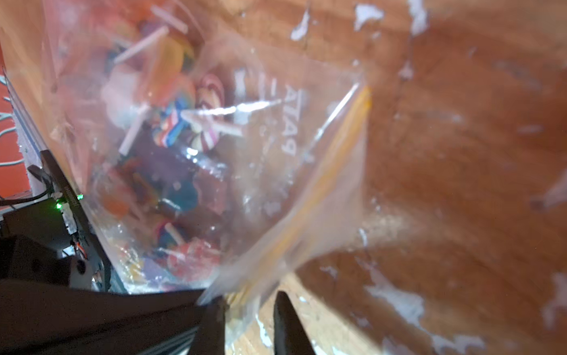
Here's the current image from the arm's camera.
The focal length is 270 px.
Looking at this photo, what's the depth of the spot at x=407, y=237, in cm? 7.8cm
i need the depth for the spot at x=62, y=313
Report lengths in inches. 3.4in
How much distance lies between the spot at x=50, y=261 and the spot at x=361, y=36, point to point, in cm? 16.7cm
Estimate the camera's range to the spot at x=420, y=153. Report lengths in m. 0.070m
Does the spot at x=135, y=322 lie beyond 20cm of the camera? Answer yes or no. no
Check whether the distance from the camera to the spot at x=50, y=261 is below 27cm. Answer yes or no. yes
